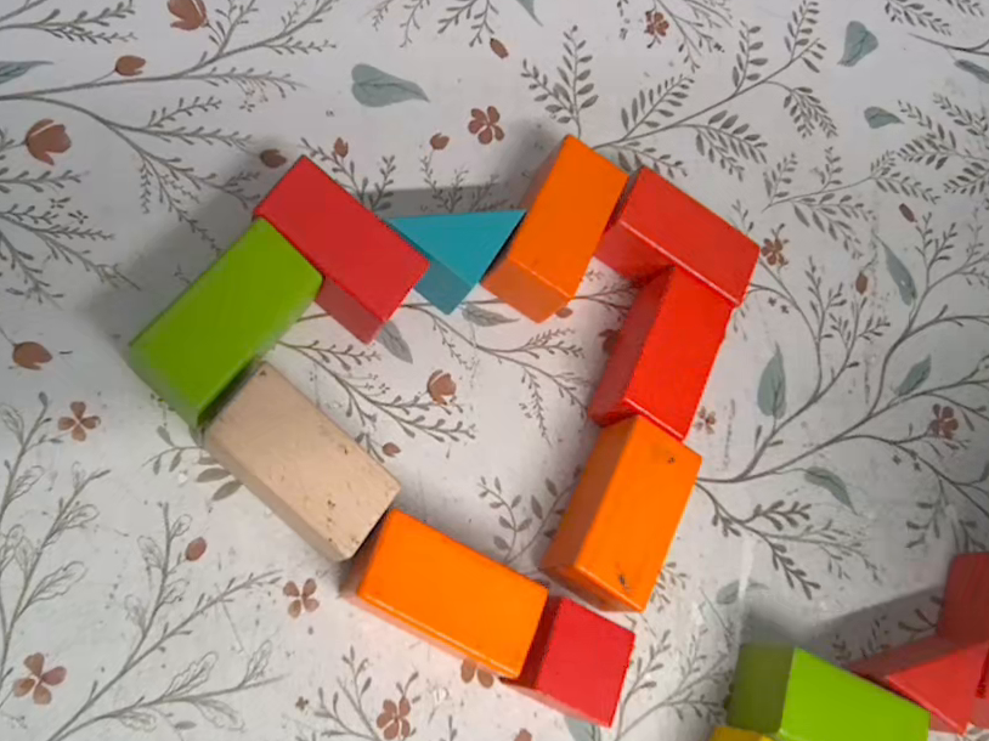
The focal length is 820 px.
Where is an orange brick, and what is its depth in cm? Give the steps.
Position in the image: (617, 527)
Endpoints: (587, 599), (664, 429)
Size in pixels = √((664 - 587)² + (599 - 429)²) = 187 px
Physical size ≈ 6.4 cm
Depth = focal length × physical size / size in pixels = 820 × 6.4 / 187 = 28.1 cm
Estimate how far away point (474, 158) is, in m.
0.339
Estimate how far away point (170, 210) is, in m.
0.299
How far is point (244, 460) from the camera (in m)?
0.257
